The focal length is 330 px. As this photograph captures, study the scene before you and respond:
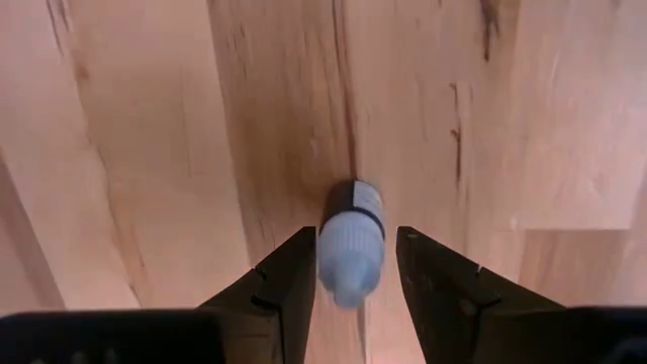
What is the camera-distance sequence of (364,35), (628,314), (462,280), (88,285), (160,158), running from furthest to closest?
(88,285), (160,158), (364,35), (462,280), (628,314)

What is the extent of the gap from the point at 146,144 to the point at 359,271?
90mm

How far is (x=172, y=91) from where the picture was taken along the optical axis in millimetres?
112

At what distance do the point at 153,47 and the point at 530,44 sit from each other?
118 millimetres

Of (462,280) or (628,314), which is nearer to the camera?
(628,314)

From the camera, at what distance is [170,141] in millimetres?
118

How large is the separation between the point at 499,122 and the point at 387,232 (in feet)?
0.174

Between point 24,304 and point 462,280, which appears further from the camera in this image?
point 24,304

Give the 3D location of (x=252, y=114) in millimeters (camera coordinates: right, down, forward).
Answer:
(-26, -23, 112)

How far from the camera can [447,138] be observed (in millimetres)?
109

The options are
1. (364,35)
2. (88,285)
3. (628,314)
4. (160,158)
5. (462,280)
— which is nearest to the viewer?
(628,314)

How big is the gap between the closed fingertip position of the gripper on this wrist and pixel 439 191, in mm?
33

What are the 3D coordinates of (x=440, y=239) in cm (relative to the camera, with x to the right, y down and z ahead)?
(4.1, 2.1, 12.2)

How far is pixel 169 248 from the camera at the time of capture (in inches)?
5.28

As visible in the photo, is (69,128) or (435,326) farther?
(69,128)

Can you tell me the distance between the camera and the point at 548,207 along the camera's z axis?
11.4cm

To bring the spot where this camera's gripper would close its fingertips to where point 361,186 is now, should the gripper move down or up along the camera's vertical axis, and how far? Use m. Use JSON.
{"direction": "up", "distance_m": 0.017}

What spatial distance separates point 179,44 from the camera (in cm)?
10.6

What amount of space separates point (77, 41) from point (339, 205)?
10.3 centimetres

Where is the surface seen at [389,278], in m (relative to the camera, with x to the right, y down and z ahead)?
(0.024, 0.038, 0.130)

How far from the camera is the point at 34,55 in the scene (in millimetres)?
112

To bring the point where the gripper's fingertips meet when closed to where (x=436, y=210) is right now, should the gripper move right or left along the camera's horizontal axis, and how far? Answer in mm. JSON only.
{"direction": "right", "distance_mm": 28}

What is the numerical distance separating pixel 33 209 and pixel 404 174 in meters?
0.150

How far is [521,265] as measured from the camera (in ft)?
0.401

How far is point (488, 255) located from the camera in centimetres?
12.2

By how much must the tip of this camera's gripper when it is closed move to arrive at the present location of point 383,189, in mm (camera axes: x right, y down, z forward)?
(9, -16, 8)

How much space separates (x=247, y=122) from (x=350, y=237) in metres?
0.054
